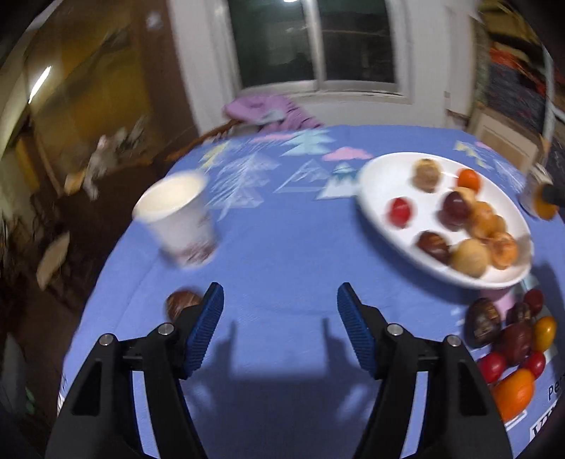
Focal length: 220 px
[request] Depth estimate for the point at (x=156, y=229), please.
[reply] 17.1 cm.
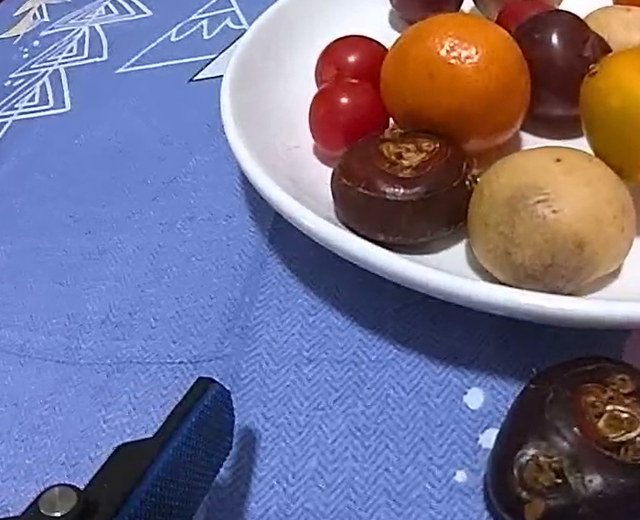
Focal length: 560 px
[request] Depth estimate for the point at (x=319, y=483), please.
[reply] 13.1 cm.
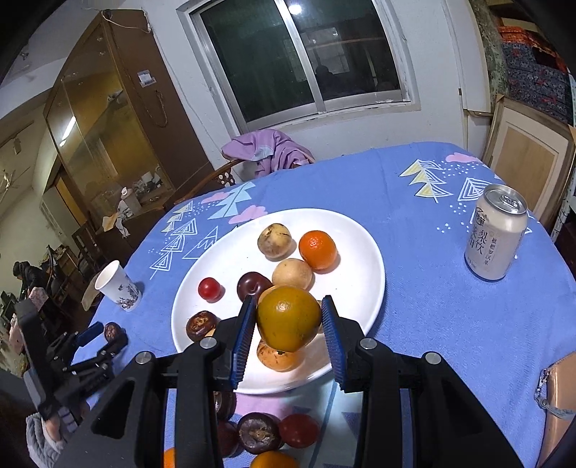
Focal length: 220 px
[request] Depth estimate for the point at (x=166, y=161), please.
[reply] 103.3 cm.
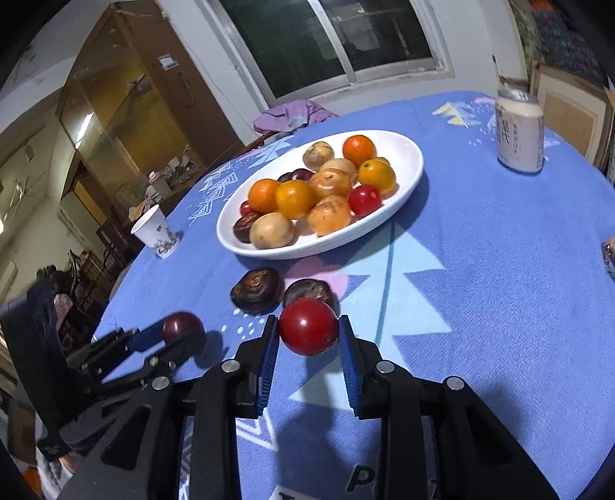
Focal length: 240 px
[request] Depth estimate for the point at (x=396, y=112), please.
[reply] 40.1 cm.
